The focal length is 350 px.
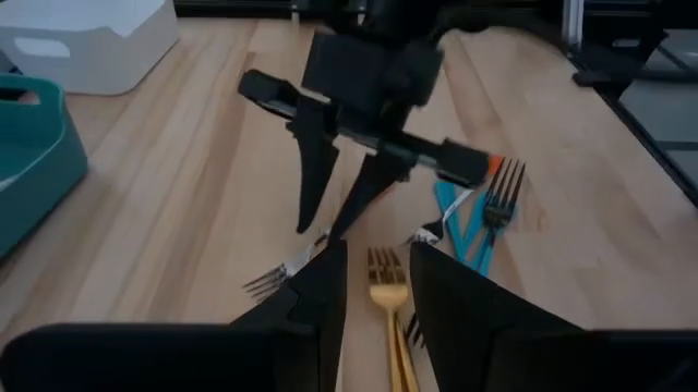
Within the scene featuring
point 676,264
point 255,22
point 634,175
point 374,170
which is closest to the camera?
point 374,170

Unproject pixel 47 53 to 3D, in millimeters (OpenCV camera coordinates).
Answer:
(-326, -156, 375)

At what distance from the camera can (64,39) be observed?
14.18 inches

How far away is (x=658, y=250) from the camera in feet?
0.975

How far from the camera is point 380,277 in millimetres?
258

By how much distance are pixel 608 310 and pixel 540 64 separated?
0.384 m

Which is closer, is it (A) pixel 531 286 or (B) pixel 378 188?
(B) pixel 378 188

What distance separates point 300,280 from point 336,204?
9.68 inches

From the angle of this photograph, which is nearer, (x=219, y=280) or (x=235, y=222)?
(x=219, y=280)

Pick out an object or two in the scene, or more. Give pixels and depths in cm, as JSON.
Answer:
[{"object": "gold fork", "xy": [388, 294], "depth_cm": 24.7}]

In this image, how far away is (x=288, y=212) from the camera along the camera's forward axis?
313mm

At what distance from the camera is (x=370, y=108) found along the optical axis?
0.187 metres

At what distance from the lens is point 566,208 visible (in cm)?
32.6

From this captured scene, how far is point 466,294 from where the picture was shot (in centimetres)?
7.0

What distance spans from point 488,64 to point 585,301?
360 millimetres

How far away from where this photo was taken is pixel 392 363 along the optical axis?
229 millimetres

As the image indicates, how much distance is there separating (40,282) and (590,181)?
1.597 feet

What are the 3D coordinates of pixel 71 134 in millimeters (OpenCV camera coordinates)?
(-247, -57, 309)
